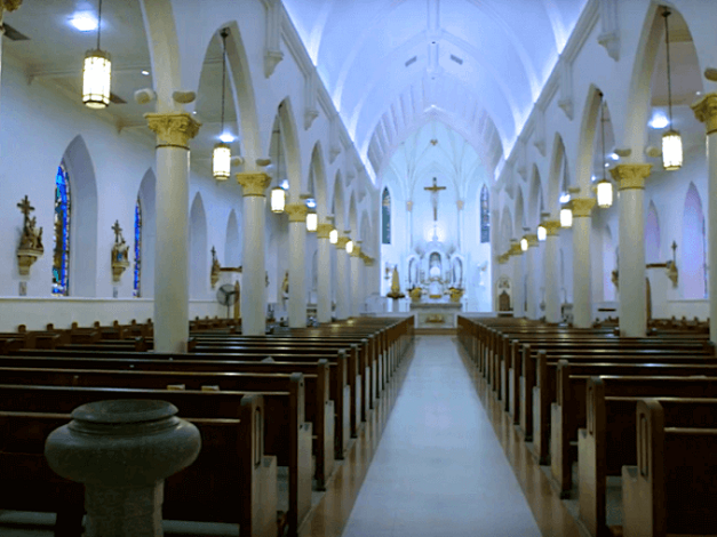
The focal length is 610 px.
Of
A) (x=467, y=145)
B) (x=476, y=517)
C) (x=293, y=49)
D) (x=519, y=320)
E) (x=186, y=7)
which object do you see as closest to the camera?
(x=476, y=517)

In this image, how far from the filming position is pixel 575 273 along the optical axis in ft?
46.4

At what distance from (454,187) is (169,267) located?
32504 millimetres

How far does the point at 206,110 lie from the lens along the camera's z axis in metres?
16.3

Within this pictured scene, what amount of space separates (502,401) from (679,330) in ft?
19.9

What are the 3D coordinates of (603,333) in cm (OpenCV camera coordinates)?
(470, 124, 1149)

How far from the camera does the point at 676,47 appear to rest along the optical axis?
11435 millimetres

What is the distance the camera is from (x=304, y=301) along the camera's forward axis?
15.8m

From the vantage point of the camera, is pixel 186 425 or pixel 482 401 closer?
pixel 186 425

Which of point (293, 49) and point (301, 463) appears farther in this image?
point (293, 49)

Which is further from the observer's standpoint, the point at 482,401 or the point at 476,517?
the point at 482,401

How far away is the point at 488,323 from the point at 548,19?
823 cm

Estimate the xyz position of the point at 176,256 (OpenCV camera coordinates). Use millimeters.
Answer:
(-2436, -161, 8250)

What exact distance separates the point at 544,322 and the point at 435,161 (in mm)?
22727

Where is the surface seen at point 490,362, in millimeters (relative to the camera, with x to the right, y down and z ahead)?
(2359, 1691, 10791)

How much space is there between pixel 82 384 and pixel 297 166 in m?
11.2

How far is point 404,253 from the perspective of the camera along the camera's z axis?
39.4 m

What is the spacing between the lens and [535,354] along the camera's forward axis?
254 inches

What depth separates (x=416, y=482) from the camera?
4.98m

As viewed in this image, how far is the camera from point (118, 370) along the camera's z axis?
514 centimetres

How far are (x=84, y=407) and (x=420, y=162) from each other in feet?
125

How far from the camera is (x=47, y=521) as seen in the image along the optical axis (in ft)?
12.1

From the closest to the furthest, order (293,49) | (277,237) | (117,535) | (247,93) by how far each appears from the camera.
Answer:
(117,535)
(247,93)
(293,49)
(277,237)
